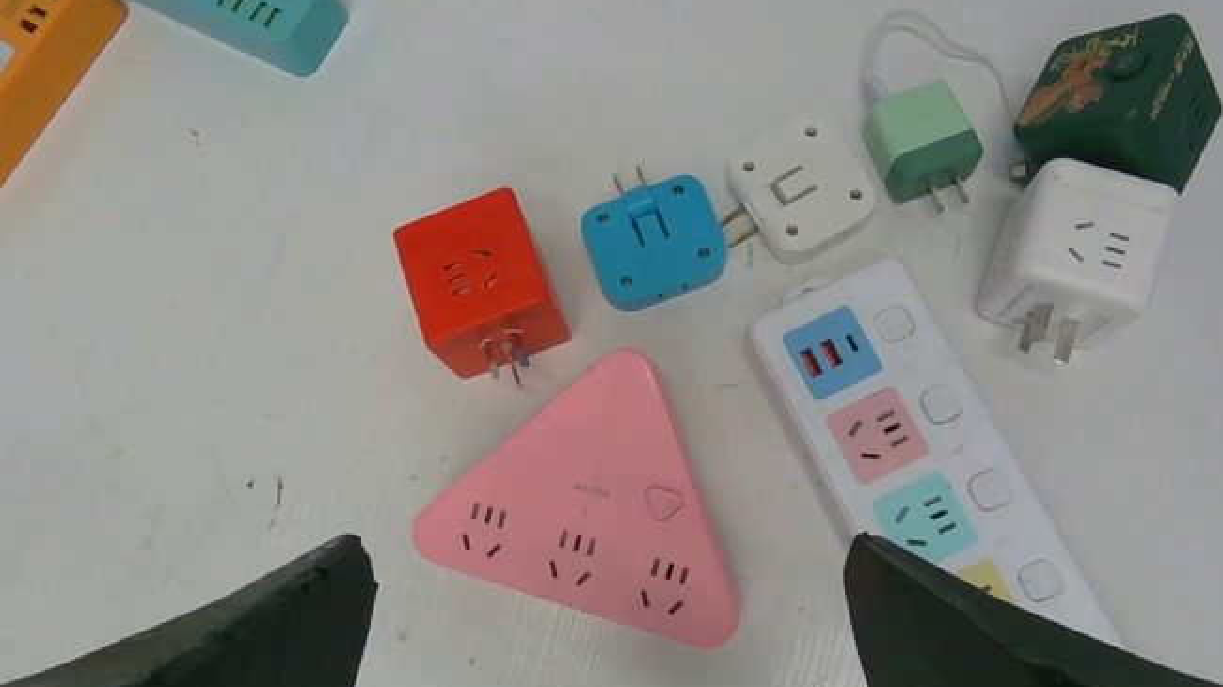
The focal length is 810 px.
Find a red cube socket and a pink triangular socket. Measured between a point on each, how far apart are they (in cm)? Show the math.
Red cube socket: at (486, 307), depth ≈ 35.2 cm
Pink triangular socket: at (569, 520), depth ≈ 35.5 cm
Difference in the image plane ≈ 9.9 cm
Depth difference = 35.5 − 35.2 = 0.3 cm
Total distance = √(difference in the image plane² + depth difference²) = √(9.9² + 0.3²) = 9.9 cm
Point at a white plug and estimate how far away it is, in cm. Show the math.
Pixel: (1073, 266)
Edges: (1052, 338), (1105, 169)
Apparent size = √((1105 − 1052)² + (338 − 169)²) = 177 px
Real size ≈ 7.2 cm
Depth = focal length × real size / apparent size = 810 × 7.2 / 177 = 32.9 cm
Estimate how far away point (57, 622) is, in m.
0.409
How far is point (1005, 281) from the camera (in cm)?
34.9
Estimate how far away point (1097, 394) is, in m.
0.375
